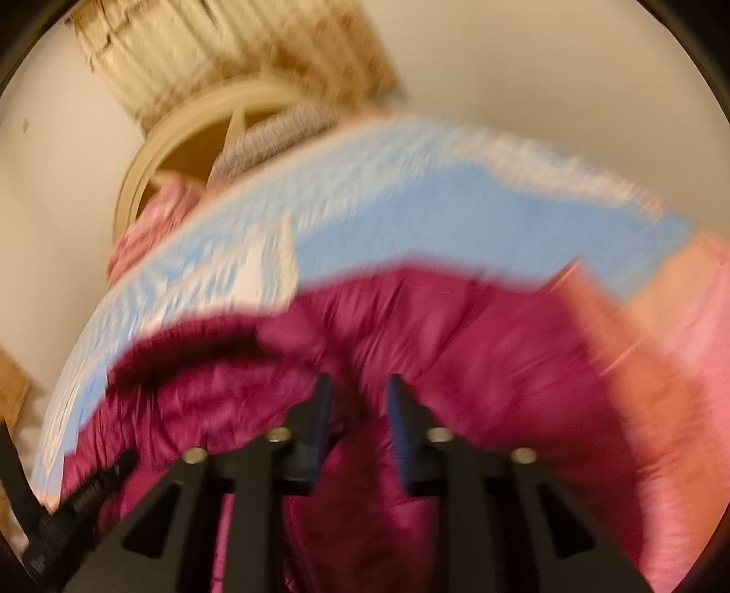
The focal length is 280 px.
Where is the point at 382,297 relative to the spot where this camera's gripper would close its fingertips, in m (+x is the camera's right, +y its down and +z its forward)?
(0.015, -0.044, 0.037)

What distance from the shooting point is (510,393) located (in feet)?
0.31

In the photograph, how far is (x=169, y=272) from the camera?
524 mm

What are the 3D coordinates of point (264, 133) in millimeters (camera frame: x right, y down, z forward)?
(-400, -779, 1006)

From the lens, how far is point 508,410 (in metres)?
0.09

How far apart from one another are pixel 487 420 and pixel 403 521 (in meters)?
0.06

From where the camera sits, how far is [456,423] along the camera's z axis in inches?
4.12

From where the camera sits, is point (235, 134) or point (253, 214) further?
point (235, 134)

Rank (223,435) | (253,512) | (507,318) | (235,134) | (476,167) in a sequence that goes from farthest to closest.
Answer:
(235,134), (476,167), (223,435), (507,318), (253,512)

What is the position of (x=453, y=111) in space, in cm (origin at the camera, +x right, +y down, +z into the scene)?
(61.3, -124.6, 133.9)

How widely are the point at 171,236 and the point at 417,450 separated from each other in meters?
1.16

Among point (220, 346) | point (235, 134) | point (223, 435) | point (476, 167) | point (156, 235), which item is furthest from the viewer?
point (235, 134)

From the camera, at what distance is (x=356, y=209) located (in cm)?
32.9

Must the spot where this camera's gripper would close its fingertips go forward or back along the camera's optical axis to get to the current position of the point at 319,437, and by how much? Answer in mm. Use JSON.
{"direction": "back", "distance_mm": 51}

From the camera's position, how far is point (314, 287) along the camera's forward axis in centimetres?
20.4

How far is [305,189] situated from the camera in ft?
1.58

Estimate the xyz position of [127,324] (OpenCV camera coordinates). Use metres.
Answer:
(-0.479, 0.029, 0.444)

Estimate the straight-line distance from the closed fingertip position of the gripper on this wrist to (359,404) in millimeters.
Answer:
18

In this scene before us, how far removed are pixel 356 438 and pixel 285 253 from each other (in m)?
0.25

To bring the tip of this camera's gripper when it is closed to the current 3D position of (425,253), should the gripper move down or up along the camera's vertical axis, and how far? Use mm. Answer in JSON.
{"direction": "up", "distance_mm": 83}

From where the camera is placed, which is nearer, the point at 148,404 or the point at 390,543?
the point at 390,543

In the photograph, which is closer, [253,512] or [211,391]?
[253,512]

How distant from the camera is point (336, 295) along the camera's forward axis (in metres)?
0.19

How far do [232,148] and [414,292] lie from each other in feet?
4.24

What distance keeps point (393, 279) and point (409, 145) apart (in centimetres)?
42.9

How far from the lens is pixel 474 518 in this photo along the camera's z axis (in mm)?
44

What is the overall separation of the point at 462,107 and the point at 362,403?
74.81 inches
